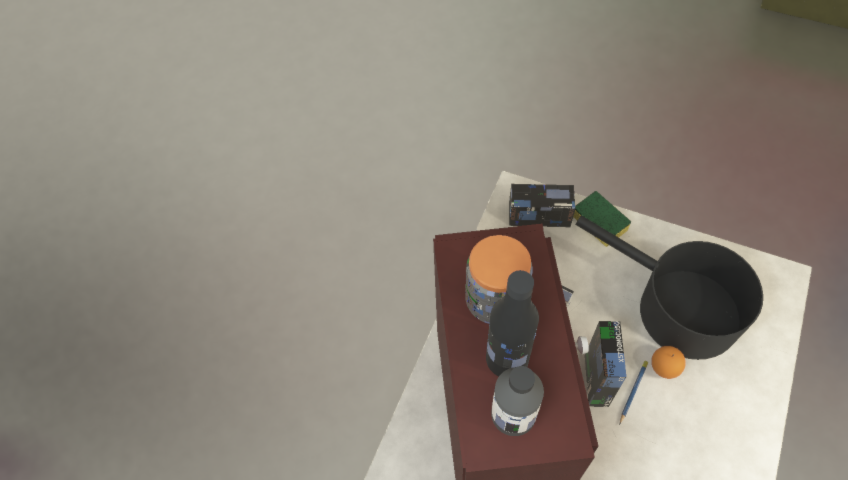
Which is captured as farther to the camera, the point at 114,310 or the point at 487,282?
the point at 114,310

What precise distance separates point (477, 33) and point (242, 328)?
147.8cm

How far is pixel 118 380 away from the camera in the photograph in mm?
2155

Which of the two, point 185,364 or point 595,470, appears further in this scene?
point 185,364

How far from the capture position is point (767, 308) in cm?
143.0

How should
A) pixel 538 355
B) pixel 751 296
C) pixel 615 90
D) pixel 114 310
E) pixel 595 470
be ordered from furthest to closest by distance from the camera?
1. pixel 615 90
2. pixel 114 310
3. pixel 751 296
4. pixel 595 470
5. pixel 538 355

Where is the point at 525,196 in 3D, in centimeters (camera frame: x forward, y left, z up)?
(149.9, -21.1, 9.1)

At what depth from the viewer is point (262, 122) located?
2655 millimetres

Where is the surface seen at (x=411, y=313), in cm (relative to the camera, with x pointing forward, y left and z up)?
(223.6, 3.9, -22.8)

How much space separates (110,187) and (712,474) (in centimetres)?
212.6

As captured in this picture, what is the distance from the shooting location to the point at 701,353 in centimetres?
135.1

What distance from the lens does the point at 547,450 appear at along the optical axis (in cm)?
94.2

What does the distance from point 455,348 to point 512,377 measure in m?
0.180

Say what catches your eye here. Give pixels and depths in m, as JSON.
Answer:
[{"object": "box", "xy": [605, 364], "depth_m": 1.212}]

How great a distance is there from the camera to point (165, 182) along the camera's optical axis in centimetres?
252.8

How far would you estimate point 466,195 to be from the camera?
245.7 centimetres

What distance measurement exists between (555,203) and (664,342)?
34.8 centimetres

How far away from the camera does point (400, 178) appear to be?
250.3 centimetres
